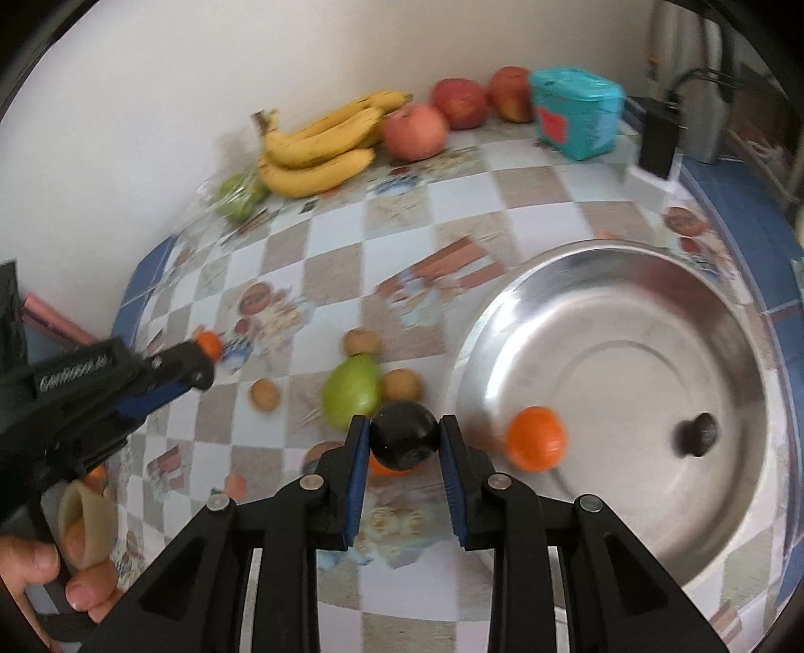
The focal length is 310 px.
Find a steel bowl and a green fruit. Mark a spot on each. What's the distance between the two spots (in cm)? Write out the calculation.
Steel bowl: pixel (609, 334), depth ≈ 17.4 cm
Green fruit: pixel (350, 393), depth ≈ 18.7 cm
Difference across the image ≈ 17.6 cm
Depth difference = 18.7 − 17.4 = 1.3 cm
Total distance = √(difference across the image² + depth difference²) = √(17.6² + 1.3²) = 17.6 cm
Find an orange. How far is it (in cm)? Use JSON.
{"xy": [537, 436], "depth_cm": 14.3}
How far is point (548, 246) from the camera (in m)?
0.214
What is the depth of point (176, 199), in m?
0.459
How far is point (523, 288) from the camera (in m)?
0.179
